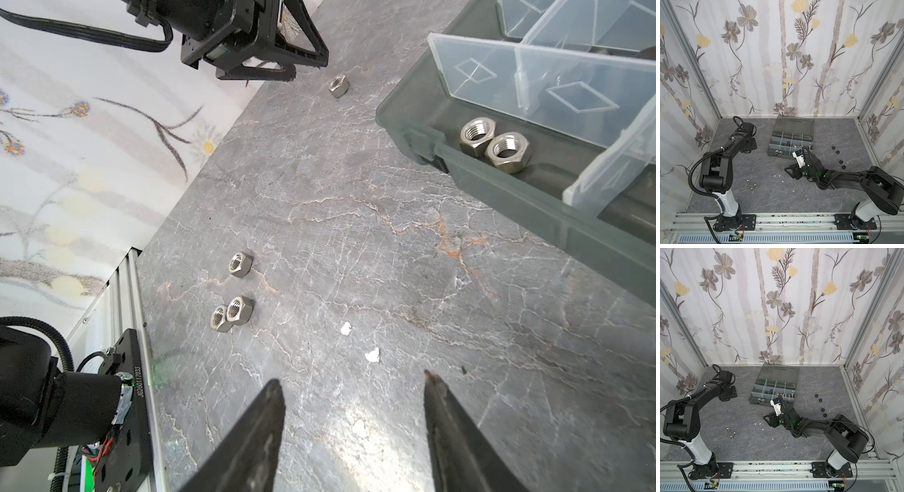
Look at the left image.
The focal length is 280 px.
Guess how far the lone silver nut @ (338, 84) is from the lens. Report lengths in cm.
33.9 cm.
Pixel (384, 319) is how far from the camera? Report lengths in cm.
19.5 cm.
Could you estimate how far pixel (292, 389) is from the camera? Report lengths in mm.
221 mm.
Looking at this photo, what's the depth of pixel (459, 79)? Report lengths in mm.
201 mm.
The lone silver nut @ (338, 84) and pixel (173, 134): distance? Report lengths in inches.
14.2 in.
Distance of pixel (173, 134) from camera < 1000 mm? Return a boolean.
True
